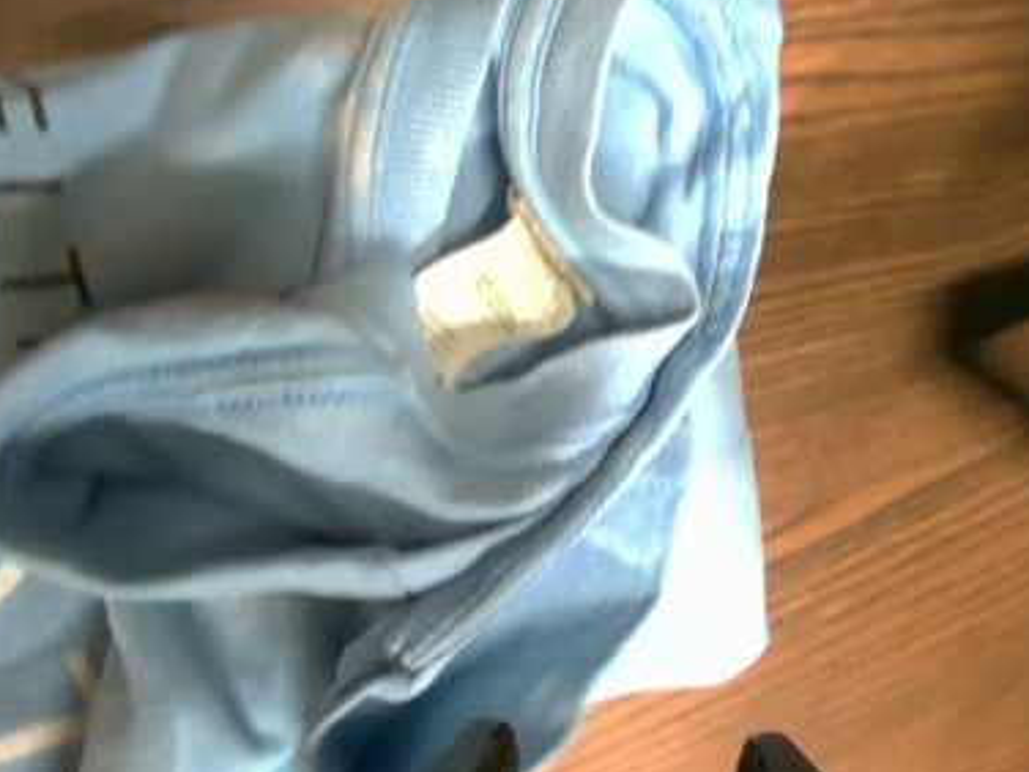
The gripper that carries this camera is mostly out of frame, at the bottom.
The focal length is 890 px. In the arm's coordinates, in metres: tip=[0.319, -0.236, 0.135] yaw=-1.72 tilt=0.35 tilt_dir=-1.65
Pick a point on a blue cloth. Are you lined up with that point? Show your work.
Blue cloth: at (195, 540)
Spot straight below the gripper: (463, 432)
Offset right in the image ≈ -0.051 m
Offset up in the image ≈ -0.014 m
Image right, in the arm's axes = (cos(yaw), sin(yaw)) = (cos(-1.72), sin(-1.72)) = (-0.149, -0.989)
Image up, in the arm's axes = (-sin(yaw), cos(yaw)) = (0.989, -0.149)
Move = offset right × image right + offset up × image up = -0.051 × (-0.149, -0.989) + (-0.014) × (0.989, -0.149) = (-0.006, 0.053) m
New position = tip + move = (0.319, -0.236) + (-0.006, 0.053) = (0.313, -0.183) m
Distance to move = √((-0.006)² + 0.053²) = 0.053 m
Lined up (within 0.02 m)? 0.053 ≥ 0.02, so no
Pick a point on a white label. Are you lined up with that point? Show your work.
White label: at (499, 294)
Spot straight below the gripper: (463, 432)
Offset right in the image ≈ 0.012 m
Offset up in the image ≈ 0.023 m
Image right, in the arm's axes = (cos(yaw), sin(yaw)) = (cos(-1.72), sin(-1.72)) = (-0.149, -0.989)
Image up, in the arm's axes = (-sin(yaw), cos(yaw)) = (0.989, -0.149)
Move = offset right × image right + offset up × image up = 0.012 × (-0.149, -0.989) + 0.023 × (0.989, -0.149) = (0.021, -0.015) m
New position = tip + move = (0.319, -0.236) + (0.021, -0.015) = (0.340, -0.251) m
Distance to move = √(0.021² + (-0.015)²) = 0.026 m
Lined up (within 0.02 m)? 0.026 ≥ 0.02, so no
